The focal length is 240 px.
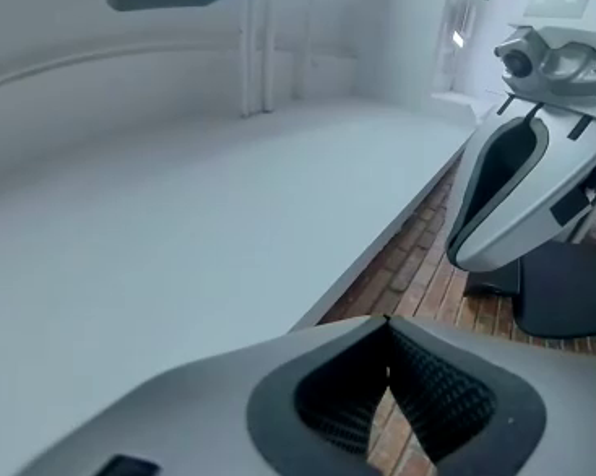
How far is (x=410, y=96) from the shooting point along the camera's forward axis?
2.309m

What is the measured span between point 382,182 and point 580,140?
942 millimetres

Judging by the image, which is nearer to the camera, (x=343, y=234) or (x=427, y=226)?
(x=343, y=234)

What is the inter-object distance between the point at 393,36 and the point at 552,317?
9.946 feet

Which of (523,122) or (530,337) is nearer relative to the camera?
(523,122)

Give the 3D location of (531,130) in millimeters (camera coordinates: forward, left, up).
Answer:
(83, -124, 57)

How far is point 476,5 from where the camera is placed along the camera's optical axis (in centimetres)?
227.1

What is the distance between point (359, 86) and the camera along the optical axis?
2601 millimetres

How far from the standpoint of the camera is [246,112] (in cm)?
162.8

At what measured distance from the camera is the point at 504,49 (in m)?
0.073

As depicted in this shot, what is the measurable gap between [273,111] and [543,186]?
6.466 feet

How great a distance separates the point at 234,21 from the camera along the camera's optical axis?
1574mm

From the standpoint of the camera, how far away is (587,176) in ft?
0.177

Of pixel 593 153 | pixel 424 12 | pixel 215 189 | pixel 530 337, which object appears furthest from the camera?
pixel 424 12

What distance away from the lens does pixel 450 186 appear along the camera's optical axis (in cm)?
121.2

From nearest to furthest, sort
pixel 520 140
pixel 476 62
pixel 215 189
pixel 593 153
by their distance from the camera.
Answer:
pixel 593 153, pixel 520 140, pixel 215 189, pixel 476 62

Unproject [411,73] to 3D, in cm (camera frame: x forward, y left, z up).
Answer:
(216.2, -118.2, 186.9)

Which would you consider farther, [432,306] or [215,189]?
[215,189]

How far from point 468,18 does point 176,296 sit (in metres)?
5.346

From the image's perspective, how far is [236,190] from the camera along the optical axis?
88.2cm

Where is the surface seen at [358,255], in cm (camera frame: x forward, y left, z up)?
(63.9, -15.5, -5.0)

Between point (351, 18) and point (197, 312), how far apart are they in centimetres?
307.3

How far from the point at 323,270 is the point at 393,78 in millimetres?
2753
